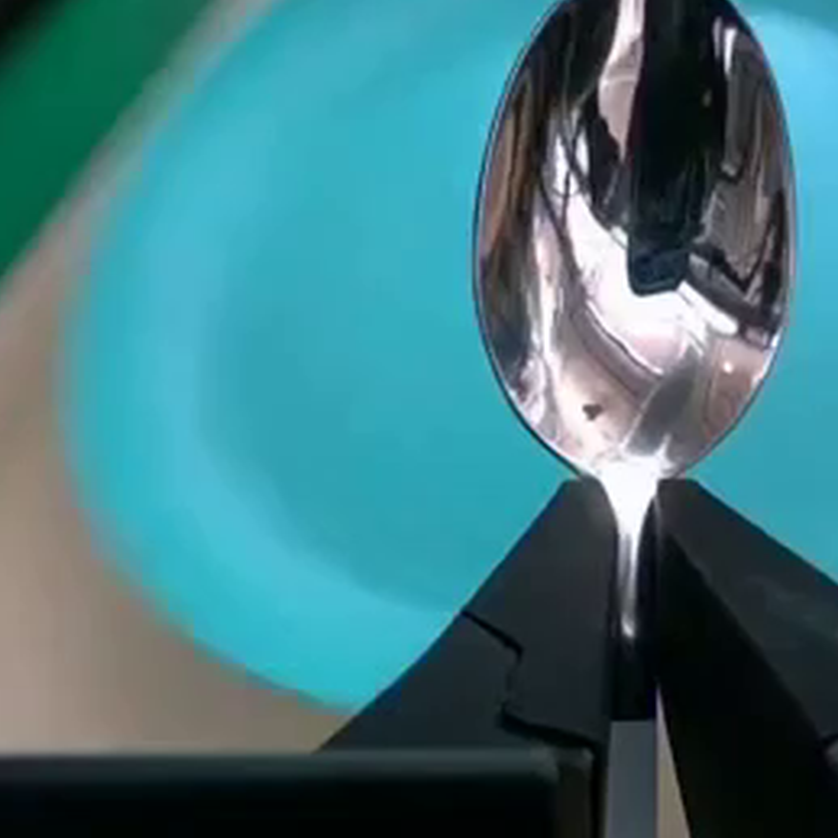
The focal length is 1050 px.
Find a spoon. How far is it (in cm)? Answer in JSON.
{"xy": [639, 221], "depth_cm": 11.1}
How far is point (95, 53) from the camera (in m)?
0.399
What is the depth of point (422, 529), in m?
0.222
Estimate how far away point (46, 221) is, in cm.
35.5
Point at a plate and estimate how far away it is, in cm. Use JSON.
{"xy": [270, 334], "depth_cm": 26.2}
